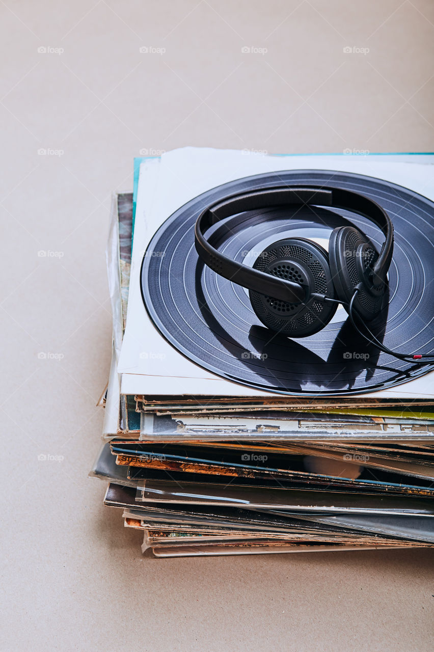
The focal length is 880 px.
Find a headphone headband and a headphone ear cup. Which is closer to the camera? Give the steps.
Headphone headband: pixel (282, 199), depth ≈ 79.2 cm
Headphone ear cup: pixel (300, 272), depth ≈ 64.6 cm
Comparison: 64.6 < 79.2
Closer: headphone ear cup
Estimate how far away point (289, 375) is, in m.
0.66
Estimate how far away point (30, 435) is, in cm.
84.2
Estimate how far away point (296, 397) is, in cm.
64.8
